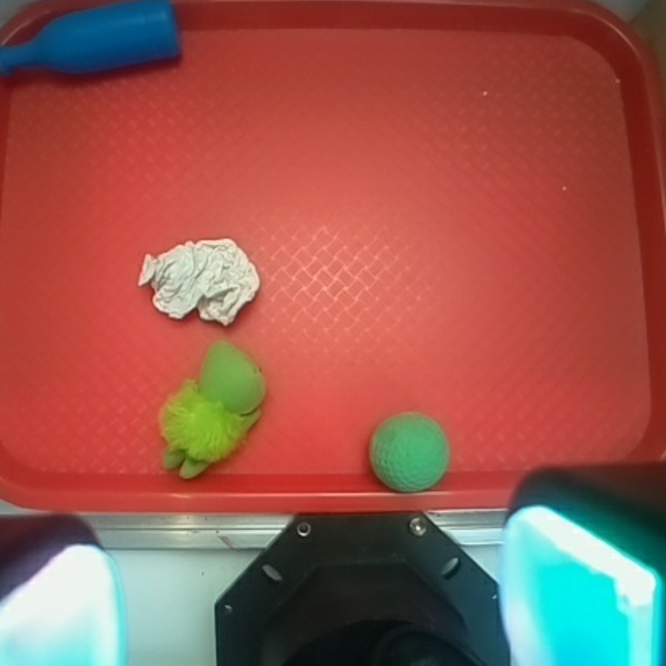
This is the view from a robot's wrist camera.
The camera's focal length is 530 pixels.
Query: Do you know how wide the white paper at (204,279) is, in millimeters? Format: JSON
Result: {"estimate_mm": 42}
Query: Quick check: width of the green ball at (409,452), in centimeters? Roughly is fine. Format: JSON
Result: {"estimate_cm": 4}
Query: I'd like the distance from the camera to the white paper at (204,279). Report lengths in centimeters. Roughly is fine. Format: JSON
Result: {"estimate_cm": 29}
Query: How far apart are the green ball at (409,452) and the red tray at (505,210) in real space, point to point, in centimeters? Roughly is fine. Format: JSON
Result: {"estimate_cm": 15}
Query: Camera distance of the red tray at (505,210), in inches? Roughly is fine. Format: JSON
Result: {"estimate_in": 12}
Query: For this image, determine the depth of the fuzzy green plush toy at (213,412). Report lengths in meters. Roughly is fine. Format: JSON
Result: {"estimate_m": 0.27}
